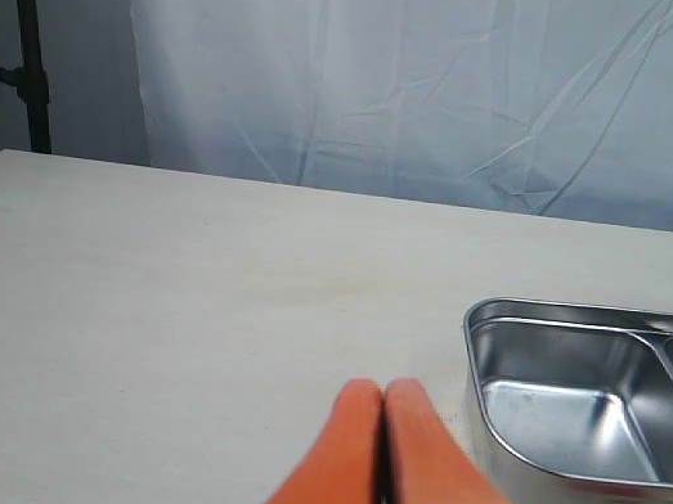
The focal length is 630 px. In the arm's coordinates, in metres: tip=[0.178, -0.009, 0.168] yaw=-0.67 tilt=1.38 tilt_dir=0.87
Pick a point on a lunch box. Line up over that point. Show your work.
Lunch box: pixel (610, 503)
Going straight down, the gripper lands: below the image
Error right in the image ≈ 0.132 m
Error up in the image ≈ 0.109 m
Image right, in the arm's axes = (cos(yaw), sin(yaw)) = (cos(-0.67), sin(-0.67)) = (0.784, -0.621)
Image up, in the arm's axes = (-sin(yaw), cos(yaw)) = (0.621, 0.784)
Move = error right × image right + error up × image up = 0.132 × (0.784, -0.621) + 0.109 × (0.621, 0.784) = (0.171, 0.003) m
New position = tip + move = (0.178, -0.009) + (0.171, 0.003) = (0.349, -0.006) m
Distance to move = √(0.171² + 0.003²) = 0.171 m
Already lined up (within 0.02 m)? 0.171 ≥ 0.02, so no
